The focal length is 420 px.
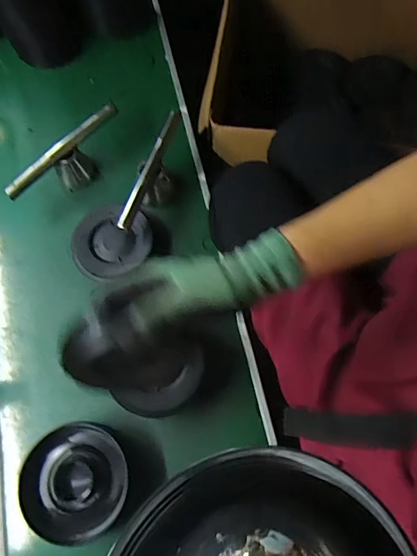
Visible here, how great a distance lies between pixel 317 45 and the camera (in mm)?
922

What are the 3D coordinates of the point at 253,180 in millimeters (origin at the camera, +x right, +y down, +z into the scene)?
(64, -137, 596)

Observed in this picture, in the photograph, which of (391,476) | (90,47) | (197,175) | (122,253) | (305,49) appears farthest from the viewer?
(305,49)

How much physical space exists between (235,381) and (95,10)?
640 millimetres

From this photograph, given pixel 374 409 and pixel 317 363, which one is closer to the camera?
pixel 374 409

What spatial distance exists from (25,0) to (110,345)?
623 millimetres

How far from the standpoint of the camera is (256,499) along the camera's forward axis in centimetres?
21.2

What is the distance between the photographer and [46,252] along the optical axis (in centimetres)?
61.0

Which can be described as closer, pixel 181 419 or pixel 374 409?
pixel 374 409

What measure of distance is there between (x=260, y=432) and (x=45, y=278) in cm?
35.9

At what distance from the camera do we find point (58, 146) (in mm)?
597

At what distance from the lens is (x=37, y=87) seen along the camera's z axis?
2.326 feet

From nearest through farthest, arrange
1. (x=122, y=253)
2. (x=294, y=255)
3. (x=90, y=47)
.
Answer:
(x=294, y=255), (x=122, y=253), (x=90, y=47)

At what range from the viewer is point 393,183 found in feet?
1.08

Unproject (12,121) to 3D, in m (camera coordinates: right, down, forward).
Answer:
(-0.324, -0.258, 0.695)

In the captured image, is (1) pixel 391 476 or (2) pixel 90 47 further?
(2) pixel 90 47

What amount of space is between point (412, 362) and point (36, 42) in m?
0.75

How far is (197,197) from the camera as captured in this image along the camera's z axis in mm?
639

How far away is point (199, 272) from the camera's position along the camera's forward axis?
332 mm

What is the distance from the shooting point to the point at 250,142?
684mm

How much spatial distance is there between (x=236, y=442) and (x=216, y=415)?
1.61 inches

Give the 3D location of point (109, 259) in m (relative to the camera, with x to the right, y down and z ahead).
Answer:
(-0.138, -0.024, 0.582)

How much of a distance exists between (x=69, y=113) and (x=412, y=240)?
587mm
